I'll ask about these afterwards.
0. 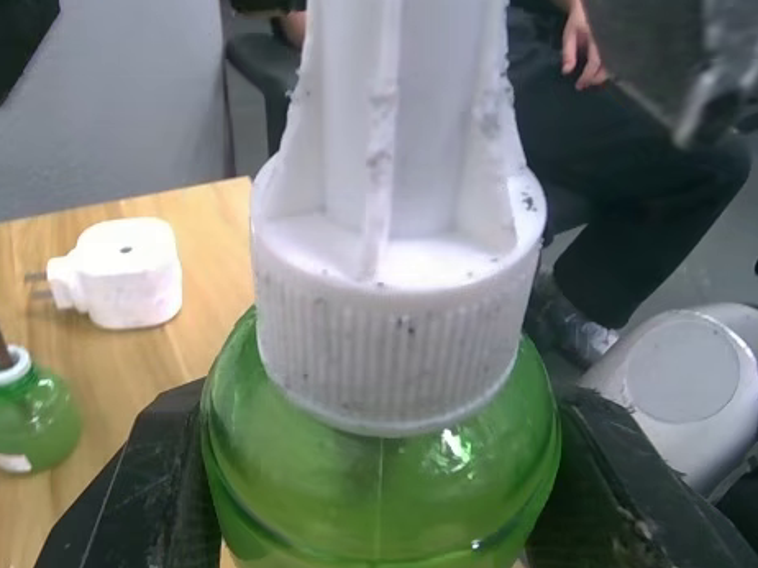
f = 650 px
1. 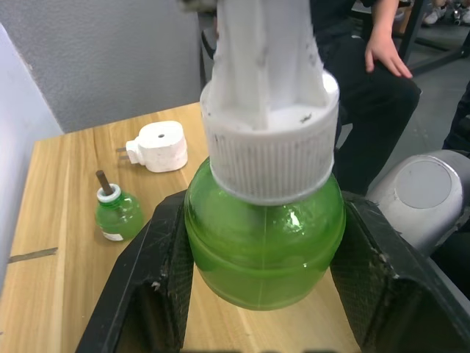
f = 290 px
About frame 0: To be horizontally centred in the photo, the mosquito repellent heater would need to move right.
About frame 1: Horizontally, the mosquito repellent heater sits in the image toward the left.
